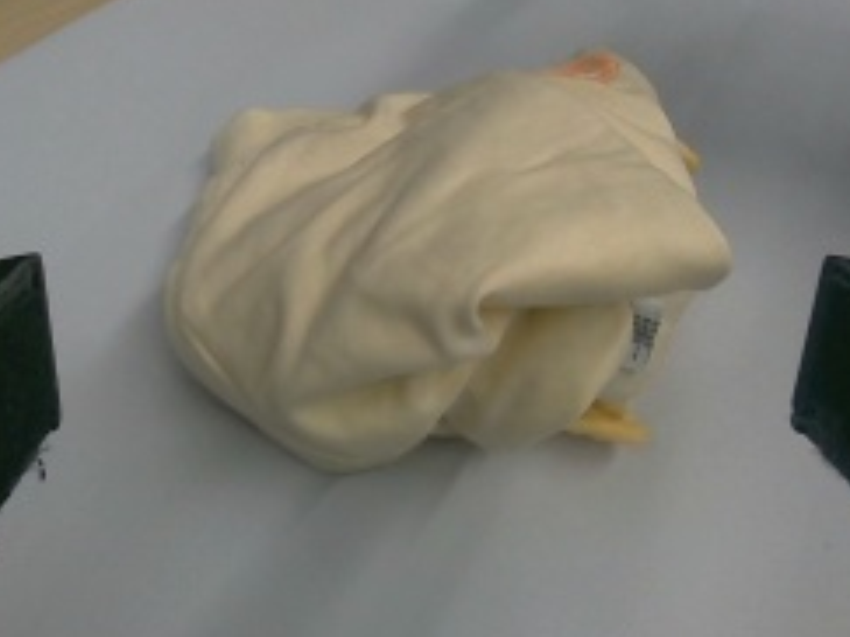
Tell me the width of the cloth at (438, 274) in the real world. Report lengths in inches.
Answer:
5.9 inches
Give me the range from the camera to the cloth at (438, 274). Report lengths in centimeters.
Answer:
16.3 centimeters
